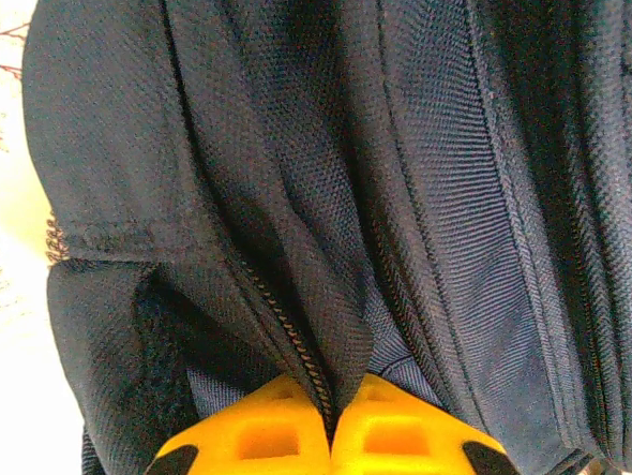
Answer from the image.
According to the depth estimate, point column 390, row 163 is 7.6cm from the camera.
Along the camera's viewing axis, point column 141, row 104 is 7.5cm out.
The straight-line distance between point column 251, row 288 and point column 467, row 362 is 5.2cm.
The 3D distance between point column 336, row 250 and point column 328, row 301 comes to 1.1cm.
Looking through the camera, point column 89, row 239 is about 9.0cm away.
